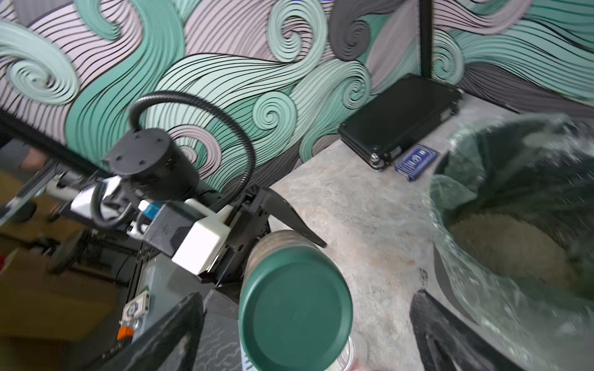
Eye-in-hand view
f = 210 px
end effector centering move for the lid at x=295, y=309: left: 0.005 m and down: 0.047 m
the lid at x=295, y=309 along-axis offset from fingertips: 0.029 m
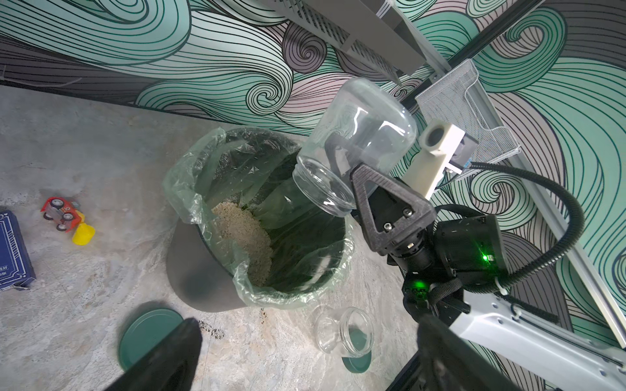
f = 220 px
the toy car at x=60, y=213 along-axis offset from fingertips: 0.203 m
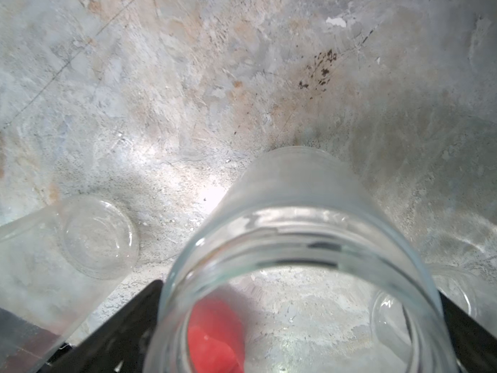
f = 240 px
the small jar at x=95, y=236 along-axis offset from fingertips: 0.065 m
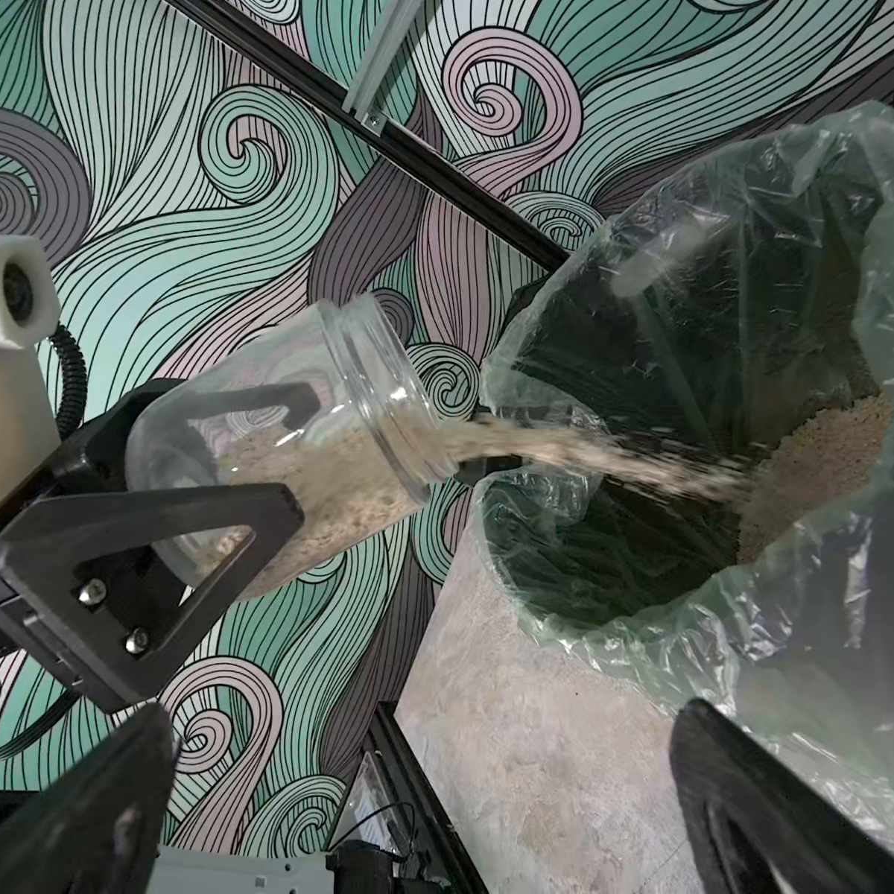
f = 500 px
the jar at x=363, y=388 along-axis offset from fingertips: 0.087 m
